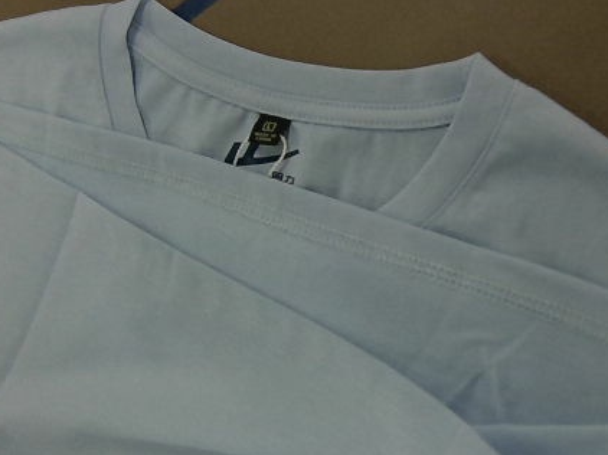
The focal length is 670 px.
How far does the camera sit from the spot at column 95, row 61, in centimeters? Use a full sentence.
Relative to the camera, the spot at column 95, row 61 sits at a depth of 32.5 centimeters.
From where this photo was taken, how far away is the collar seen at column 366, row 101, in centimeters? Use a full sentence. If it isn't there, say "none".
The collar seen at column 366, row 101 has a depth from the camera of 27.5 centimeters.
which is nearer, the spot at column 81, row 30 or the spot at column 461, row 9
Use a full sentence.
Between the spot at column 461, row 9 and the spot at column 81, row 30, the nearer to the camera turns out to be the spot at column 461, row 9.
